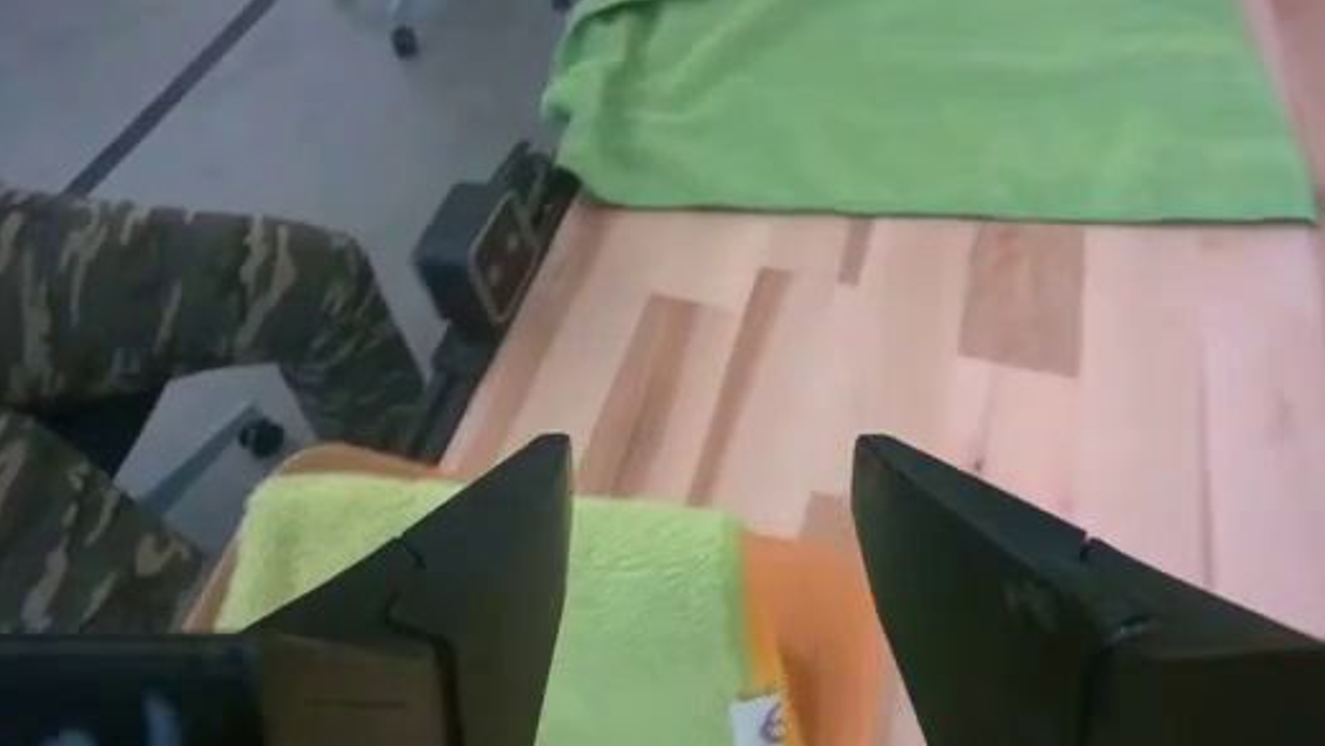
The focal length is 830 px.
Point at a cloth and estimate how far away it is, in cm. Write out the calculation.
Position in the image: (963, 49)
Endpoints: (565, 39), (1249, 39)
Size in the image = 1249 - 565 = 684 px
True size ≈ 36.4 cm
Depth = focal length · true size / size in the image = 830 · 36.4 / 684 = 44.2 cm
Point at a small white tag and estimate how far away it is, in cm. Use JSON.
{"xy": [759, 714], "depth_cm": 21.1}
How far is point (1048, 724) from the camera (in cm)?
6.4
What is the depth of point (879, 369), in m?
0.333
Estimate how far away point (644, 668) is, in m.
0.208
